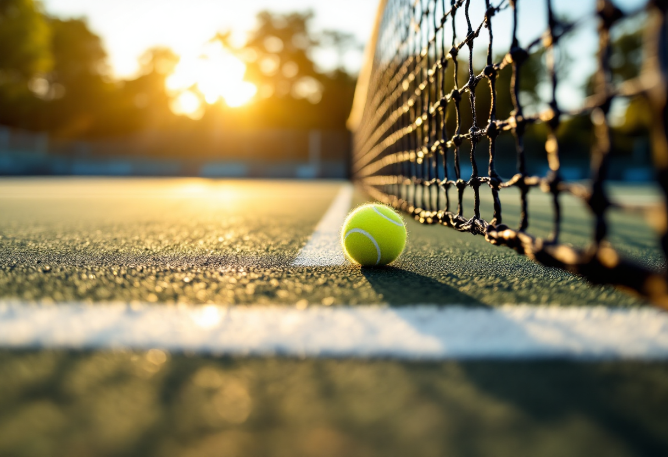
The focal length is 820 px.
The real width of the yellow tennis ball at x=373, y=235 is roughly 2.6 in.
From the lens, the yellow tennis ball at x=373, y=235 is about 32.3 in away.
